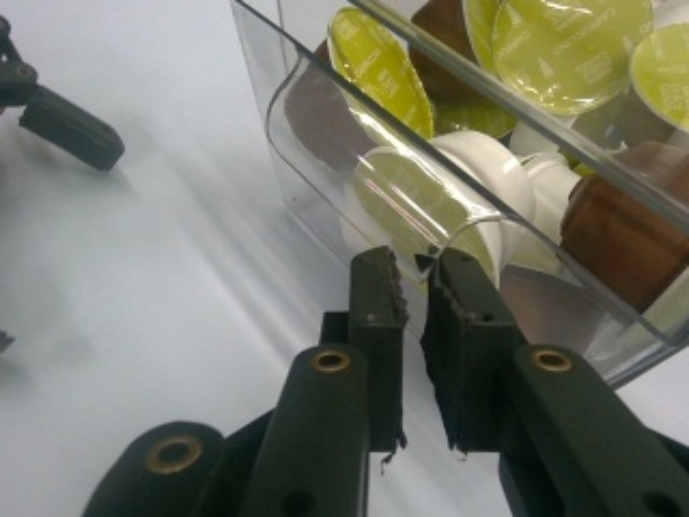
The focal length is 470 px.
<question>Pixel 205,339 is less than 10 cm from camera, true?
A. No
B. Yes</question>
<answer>A. No</answer>
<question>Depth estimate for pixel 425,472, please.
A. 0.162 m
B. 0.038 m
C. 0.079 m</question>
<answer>A. 0.162 m</answer>
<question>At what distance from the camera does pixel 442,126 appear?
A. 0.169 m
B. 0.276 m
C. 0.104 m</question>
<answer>A. 0.169 m</answer>
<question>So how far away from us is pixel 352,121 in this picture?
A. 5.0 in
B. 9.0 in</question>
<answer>A. 5.0 in</answer>
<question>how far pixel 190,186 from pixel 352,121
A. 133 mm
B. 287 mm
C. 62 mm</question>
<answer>A. 133 mm</answer>
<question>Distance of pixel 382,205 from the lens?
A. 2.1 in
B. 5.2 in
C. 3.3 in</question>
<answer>B. 5.2 in</answer>
